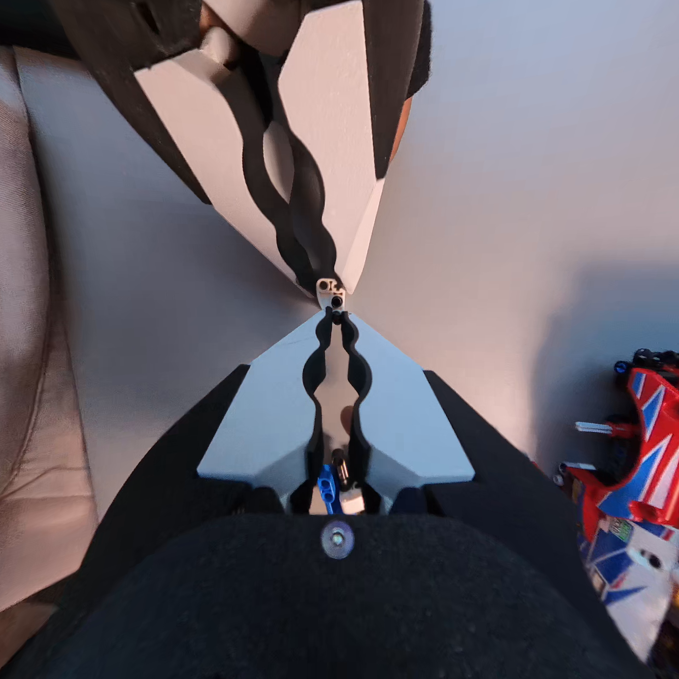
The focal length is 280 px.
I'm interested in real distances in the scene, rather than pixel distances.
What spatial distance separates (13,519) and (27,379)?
0.092 metres

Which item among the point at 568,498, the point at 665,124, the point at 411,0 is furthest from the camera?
the point at 568,498

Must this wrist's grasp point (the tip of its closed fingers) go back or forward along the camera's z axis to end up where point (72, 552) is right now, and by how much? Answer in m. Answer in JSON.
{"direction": "forward", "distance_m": 0.056}

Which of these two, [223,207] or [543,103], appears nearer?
[223,207]

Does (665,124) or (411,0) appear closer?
(411,0)

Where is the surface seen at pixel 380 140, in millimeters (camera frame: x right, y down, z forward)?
(12, -60, 86)

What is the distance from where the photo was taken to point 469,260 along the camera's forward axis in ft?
0.497

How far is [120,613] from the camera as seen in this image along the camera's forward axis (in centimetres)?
4.1

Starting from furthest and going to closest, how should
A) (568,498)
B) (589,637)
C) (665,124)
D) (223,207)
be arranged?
1. (568,498)
2. (665,124)
3. (223,207)
4. (589,637)

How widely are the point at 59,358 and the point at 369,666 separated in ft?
0.752

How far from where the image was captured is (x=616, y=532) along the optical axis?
0.458 feet

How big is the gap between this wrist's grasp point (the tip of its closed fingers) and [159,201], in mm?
118

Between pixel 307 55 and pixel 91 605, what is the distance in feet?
0.401

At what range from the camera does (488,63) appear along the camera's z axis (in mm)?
132

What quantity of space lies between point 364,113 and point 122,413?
21.6 centimetres

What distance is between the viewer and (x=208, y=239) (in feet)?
0.527

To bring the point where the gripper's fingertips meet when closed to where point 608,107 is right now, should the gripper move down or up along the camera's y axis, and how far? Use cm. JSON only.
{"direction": "up", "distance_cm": 9.3}

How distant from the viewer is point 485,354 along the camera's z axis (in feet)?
0.528

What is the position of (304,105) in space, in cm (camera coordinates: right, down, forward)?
(-1.0, -6.7, 8.1)

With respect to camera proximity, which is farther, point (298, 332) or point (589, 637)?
point (298, 332)

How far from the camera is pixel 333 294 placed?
0.506 ft

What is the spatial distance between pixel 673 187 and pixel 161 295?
0.892ft

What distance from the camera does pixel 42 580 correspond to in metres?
0.198

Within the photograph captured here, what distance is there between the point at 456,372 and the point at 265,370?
116 millimetres

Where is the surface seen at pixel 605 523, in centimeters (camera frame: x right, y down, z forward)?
(13.5, 9.4, 14.5)

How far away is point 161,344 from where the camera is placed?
176 millimetres

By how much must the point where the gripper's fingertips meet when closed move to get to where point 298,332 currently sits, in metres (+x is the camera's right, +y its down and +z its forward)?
(-0.016, 0.012, -0.039)
